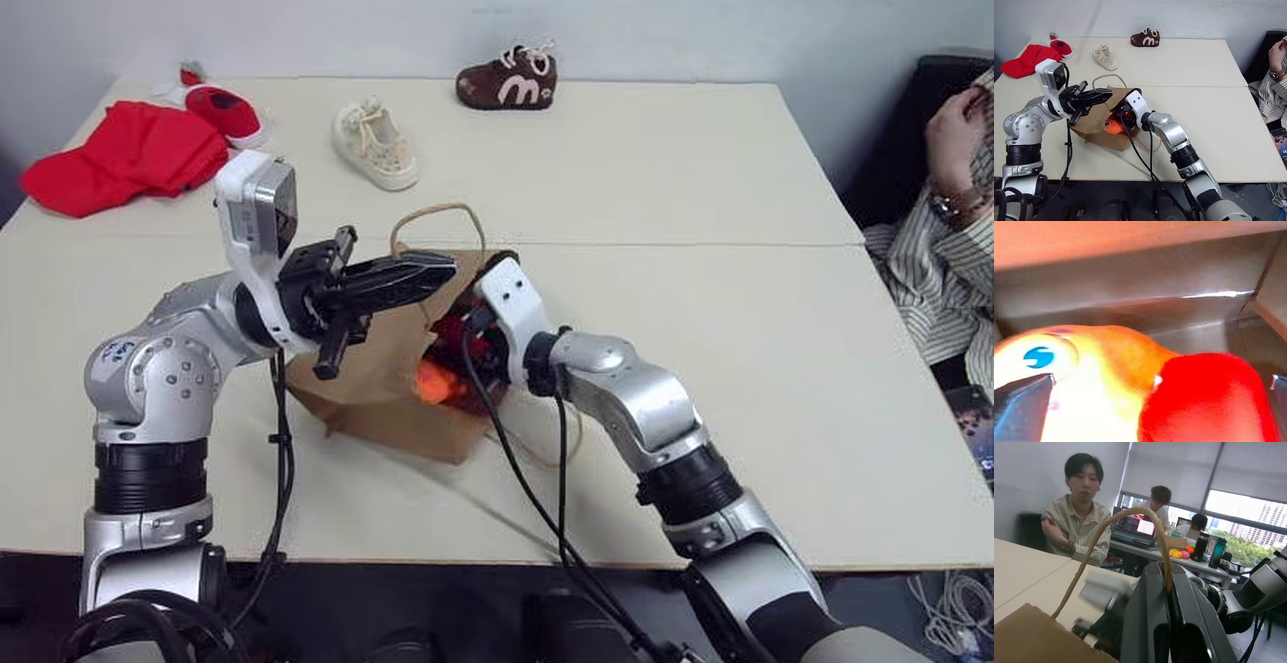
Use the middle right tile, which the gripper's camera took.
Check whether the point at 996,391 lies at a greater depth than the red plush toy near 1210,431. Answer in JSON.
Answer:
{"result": false}
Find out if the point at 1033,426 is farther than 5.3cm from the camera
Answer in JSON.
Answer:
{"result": true}
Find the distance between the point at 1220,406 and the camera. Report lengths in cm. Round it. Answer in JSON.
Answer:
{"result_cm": 11}
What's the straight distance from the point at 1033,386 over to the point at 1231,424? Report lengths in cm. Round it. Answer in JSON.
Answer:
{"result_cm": 7}
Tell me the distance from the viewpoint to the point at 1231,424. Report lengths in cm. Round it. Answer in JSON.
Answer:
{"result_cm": 11}
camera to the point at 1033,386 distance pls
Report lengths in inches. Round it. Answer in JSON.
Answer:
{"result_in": 4}
